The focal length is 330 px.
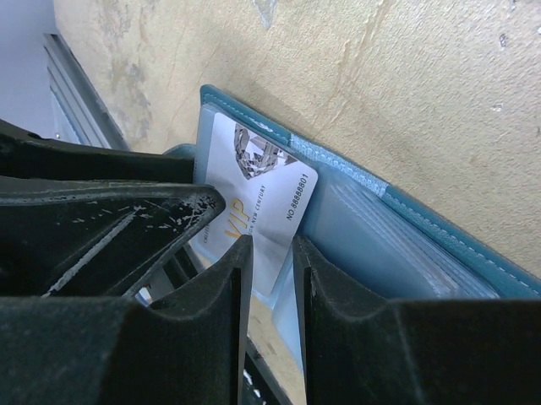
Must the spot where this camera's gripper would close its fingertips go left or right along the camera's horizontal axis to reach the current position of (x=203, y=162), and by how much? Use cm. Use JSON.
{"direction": "left", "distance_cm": 3.4}

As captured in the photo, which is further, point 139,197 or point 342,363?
point 139,197

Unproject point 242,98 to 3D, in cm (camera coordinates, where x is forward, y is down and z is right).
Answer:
(16.2, -5.3, -1.7)

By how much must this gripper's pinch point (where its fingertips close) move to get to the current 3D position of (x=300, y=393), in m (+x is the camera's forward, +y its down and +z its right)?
(0.046, 0.095, 0.016)

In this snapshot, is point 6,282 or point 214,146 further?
point 214,146

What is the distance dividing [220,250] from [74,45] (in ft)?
1.046

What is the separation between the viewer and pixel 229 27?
15.5cm

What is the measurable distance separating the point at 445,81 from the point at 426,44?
0.012m

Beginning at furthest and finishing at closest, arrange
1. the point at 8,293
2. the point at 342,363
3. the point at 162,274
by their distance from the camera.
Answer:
the point at 162,274, the point at 8,293, the point at 342,363

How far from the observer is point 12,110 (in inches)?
17.97

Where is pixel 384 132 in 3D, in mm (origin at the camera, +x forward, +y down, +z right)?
(110, -25, 36)

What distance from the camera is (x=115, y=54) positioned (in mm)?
270

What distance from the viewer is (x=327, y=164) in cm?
12.5

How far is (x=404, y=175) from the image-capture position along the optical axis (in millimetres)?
109

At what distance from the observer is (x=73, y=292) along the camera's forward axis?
0.424 feet

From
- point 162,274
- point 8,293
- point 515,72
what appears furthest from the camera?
point 162,274

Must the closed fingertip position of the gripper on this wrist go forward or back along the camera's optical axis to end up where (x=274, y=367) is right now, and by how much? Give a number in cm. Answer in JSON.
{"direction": "forward", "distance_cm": 6.1}

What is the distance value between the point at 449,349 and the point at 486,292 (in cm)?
7.2

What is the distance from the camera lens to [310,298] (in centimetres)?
9.2

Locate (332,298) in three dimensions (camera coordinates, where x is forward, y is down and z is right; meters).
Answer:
(0.078, 0.021, 0.013)

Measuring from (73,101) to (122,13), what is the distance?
219 mm

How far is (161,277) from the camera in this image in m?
0.298

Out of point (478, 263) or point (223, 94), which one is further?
point (223, 94)

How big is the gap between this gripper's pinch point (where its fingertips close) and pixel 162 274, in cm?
18.0

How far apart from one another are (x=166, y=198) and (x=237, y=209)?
0.037m

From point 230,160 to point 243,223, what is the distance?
3.2 centimetres

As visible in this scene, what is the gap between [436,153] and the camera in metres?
0.099
